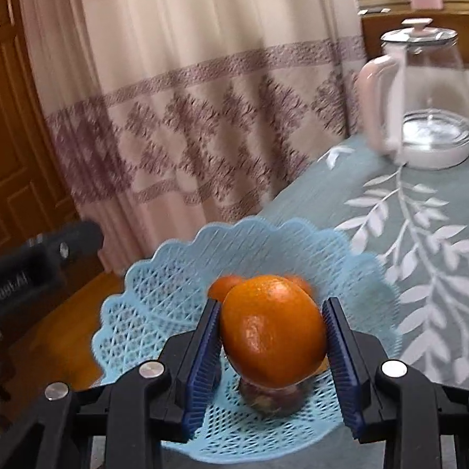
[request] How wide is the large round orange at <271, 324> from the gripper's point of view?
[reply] 35 mm.
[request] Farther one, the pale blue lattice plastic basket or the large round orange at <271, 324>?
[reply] The pale blue lattice plastic basket.
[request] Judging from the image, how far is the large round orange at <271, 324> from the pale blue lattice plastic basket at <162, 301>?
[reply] 196 mm.
